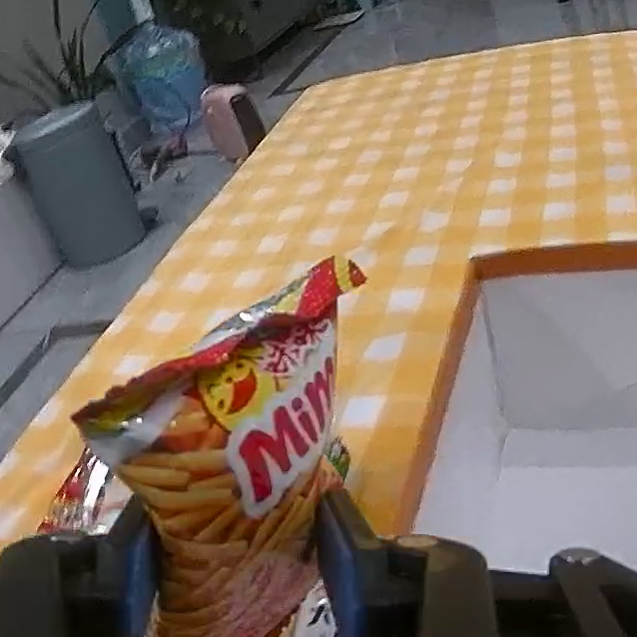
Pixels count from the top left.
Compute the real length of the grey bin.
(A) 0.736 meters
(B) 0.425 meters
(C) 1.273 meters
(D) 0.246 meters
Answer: B
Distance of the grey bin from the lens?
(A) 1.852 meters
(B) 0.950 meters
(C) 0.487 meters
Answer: A
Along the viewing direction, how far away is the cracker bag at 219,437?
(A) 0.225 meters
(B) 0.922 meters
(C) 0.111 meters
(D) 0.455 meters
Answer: C
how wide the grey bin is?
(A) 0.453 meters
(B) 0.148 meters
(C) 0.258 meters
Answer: C
